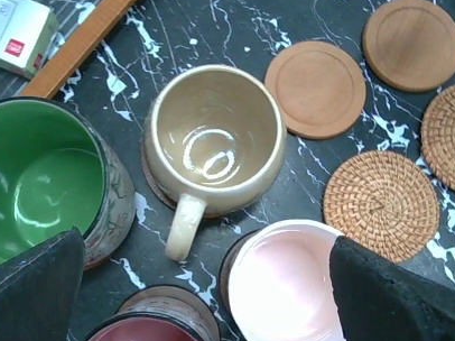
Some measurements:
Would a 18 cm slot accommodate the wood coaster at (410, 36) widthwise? Yes.
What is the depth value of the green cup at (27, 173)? Its depth is about 34.7 cm.
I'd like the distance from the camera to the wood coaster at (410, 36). 39.4 cm from the camera.
